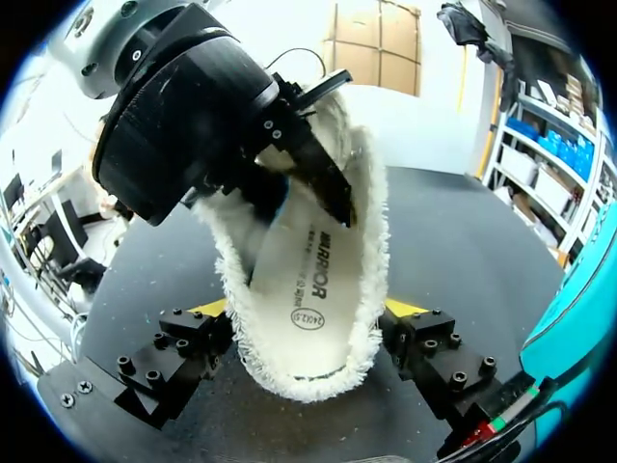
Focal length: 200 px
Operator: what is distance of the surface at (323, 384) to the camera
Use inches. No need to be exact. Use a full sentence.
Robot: In camera coordinates, the surface at (323, 384) has a depth of 3in.
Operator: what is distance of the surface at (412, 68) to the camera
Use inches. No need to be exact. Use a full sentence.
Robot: In camera coordinates, the surface at (412, 68) has a depth of 42in.
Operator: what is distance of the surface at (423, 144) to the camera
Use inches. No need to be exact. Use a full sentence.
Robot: In camera coordinates, the surface at (423, 144) has a depth of 13in.
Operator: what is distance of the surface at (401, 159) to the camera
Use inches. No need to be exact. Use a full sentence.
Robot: In camera coordinates, the surface at (401, 159) has a depth of 13in.
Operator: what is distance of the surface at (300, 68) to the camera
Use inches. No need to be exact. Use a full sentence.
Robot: In camera coordinates, the surface at (300, 68) has a depth of 44in.
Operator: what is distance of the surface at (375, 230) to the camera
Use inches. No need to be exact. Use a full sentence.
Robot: In camera coordinates, the surface at (375, 230) has a depth of 4in.
